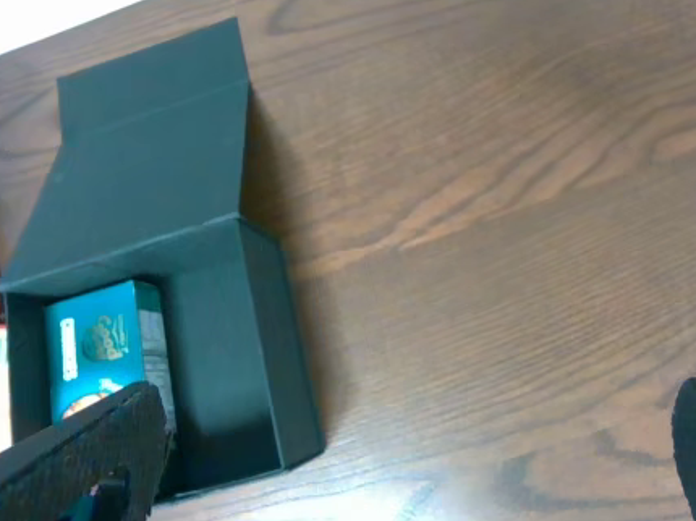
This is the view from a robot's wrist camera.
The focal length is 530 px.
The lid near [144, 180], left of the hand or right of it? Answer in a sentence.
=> Compared with the jaws, the lid near [144, 180] is off to the left.
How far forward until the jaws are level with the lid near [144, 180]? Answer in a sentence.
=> Looking down the gripper's axis, the fingertips are behind the lid near [144, 180] by 0.338 meters.
